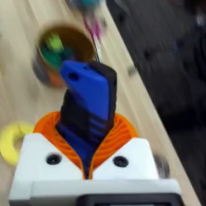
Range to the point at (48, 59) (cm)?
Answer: approximately 48.7 cm
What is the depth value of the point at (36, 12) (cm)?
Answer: approximately 57.3 cm
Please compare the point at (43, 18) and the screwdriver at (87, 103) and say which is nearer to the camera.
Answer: the screwdriver at (87, 103)
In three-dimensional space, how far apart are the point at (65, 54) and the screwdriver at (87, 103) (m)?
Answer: approximately 0.409 m
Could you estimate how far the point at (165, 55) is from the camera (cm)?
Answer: approximately 226.4 cm
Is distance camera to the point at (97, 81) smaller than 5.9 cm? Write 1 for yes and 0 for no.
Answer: 0
